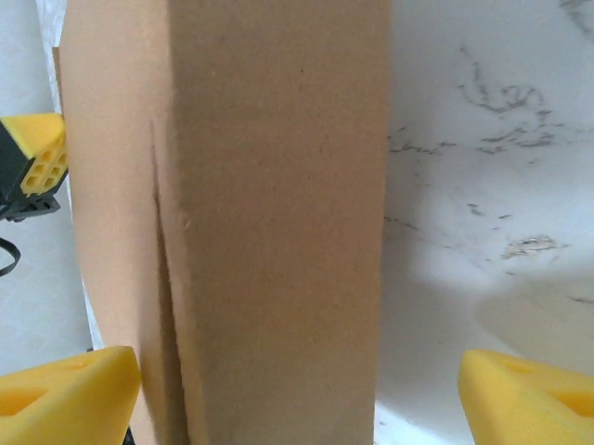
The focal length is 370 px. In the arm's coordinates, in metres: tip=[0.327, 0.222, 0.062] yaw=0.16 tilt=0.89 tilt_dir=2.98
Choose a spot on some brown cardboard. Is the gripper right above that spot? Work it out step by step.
Brown cardboard: pixel (225, 120)
Spot straight below the gripper: (299, 366)
Error right in the picture ≈ 0.011 m (measured parallel to the ground, though from here the point appears left of the landing spot)
Error up in the picture ≈ 0.058 m
Picture right, in the arm's axes = (cos(yaw), sin(yaw)) = (cos(0.16), sin(0.16)) = (0.987, 0.159)
Picture up, in the arm's axes = (-sin(yaw), cos(yaw)) = (-0.159, 0.987)
Move = error right × picture right + error up × picture up = 0.011 × (0.987, 0.159) + 0.058 × (-0.159, 0.987) = (0.002, 0.059) m
New position = tip + move = (0.327, 0.222) + (0.002, 0.059) = (0.329, 0.281) m
Distance to move = √(0.002² + 0.059²) = 0.059 m
Lined up (within 0.02 m)? 0.059 ≥ 0.02, so no
